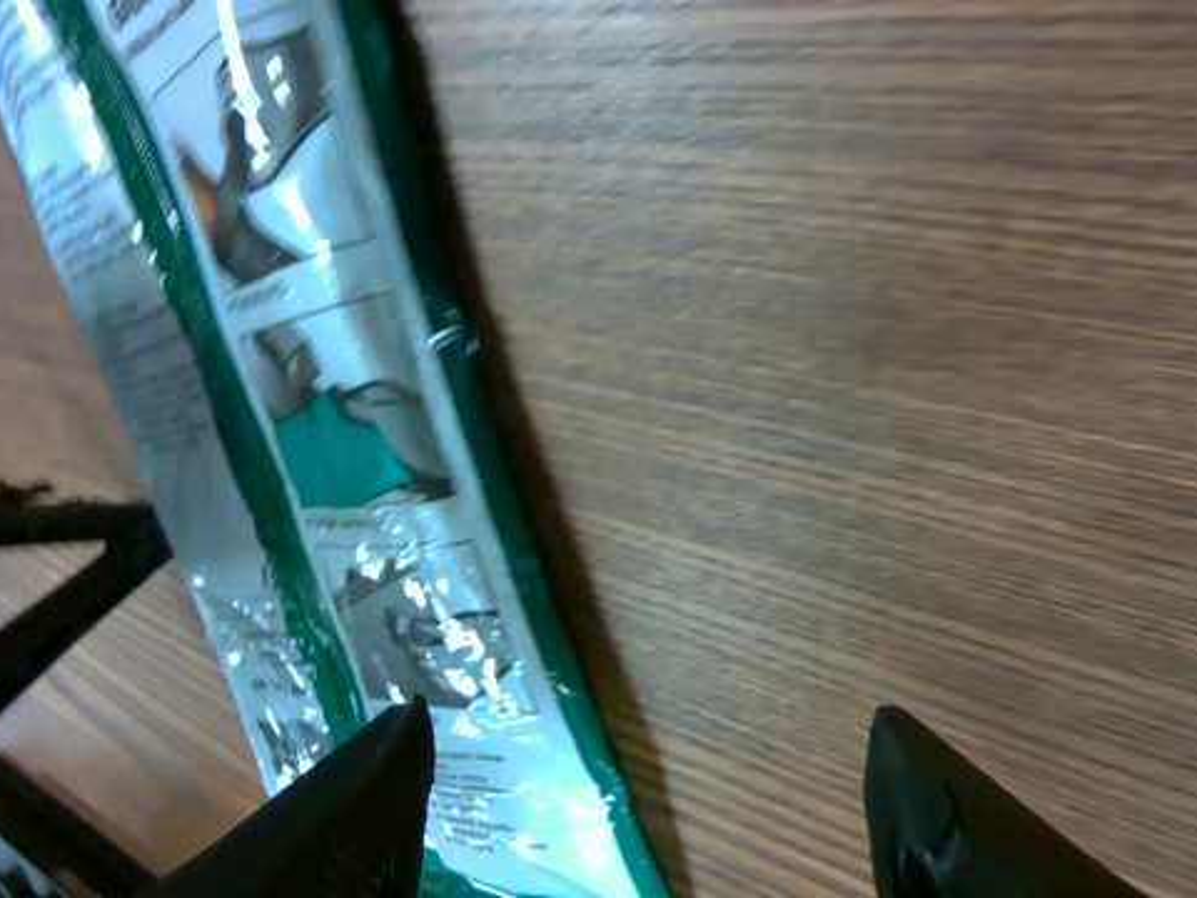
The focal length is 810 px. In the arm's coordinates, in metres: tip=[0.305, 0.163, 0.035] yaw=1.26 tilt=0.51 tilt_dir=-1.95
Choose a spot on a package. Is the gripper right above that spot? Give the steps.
Package: at (210, 128)
Spot straight below the gripper: (791, 562)
Error right in the picture: about -0.117 m
Error up in the picture: about 0.065 m
Picture right, in the arm's axes = (cos(yaw), sin(yaw)) = (cos(1.26), sin(1.26)) = (0.306, 0.952)
Picture up, in the arm's axes = (-sin(yaw), cos(yaw)) = (-0.952, 0.306)
Move = error right * picture right + error up * picture up = -0.117 * (0.306, 0.952) + 0.065 * (-0.952, 0.306) = (-0.098, -0.091) m
New position = tip + move = (0.305, 0.163) + (-0.098, -0.091) = (0.207, 0.072) m
Distance to move = sqrt((-0.098)^2 + (-0.091)^2) = 0.134 m
Lined up (within 0.02 m)? 0.134 >= 0.02, so no
